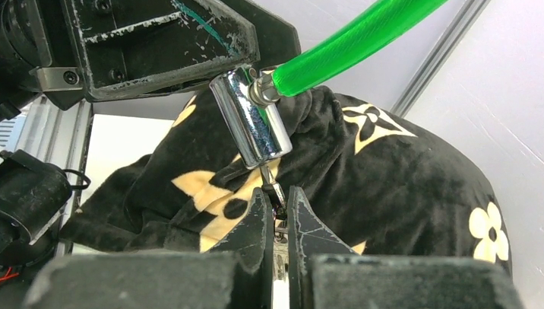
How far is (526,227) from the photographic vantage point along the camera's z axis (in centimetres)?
58.8

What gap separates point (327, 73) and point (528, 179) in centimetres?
66.8

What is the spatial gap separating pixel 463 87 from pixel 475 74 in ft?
0.119

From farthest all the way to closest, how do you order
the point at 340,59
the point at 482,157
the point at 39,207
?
the point at 482,157, the point at 39,207, the point at 340,59

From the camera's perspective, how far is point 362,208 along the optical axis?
0.450 meters

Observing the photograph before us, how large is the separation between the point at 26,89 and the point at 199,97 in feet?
1.024

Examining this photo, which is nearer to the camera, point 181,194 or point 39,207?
point 39,207

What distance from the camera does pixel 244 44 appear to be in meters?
0.117

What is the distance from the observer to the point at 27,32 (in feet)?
0.590

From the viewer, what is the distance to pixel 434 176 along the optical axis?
1.560 feet

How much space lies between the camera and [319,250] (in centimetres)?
7.9

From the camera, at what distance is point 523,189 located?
1.949 ft

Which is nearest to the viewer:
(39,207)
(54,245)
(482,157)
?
(39,207)

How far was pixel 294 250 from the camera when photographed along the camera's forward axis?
0.079m

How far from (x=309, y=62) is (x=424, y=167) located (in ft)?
1.408

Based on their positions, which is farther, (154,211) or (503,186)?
(503,186)

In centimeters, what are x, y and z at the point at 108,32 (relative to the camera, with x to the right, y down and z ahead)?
(-7.2, -5.4, 14.7)

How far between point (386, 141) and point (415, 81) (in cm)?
40.8

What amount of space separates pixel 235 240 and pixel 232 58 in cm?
6.7

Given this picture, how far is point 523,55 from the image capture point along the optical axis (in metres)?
0.604

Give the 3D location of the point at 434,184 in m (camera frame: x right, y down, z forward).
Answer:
(0.237, 0.044, 0.468)

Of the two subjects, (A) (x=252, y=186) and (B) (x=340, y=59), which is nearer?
(B) (x=340, y=59)

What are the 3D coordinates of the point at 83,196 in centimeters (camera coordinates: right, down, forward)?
(-28.5, 6.4, 50.7)
